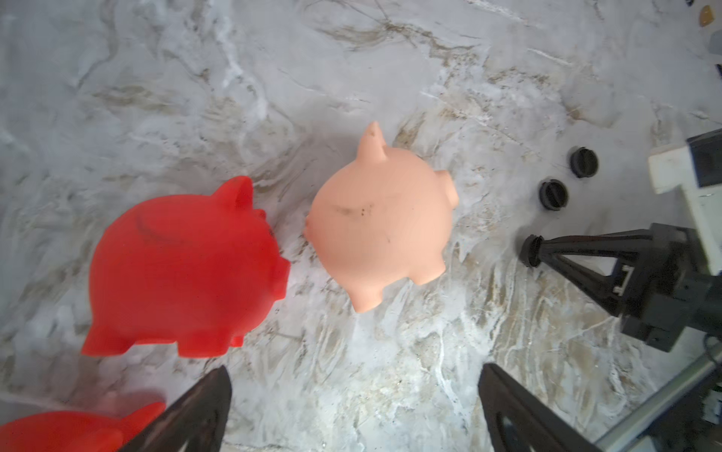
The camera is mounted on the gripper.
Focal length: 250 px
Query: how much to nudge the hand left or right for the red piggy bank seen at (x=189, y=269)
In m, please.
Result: 0.095 m to the left
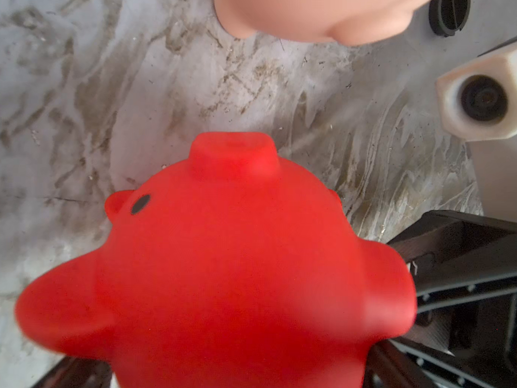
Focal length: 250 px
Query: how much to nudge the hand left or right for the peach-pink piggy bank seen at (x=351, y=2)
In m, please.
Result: 0.038 m to the right
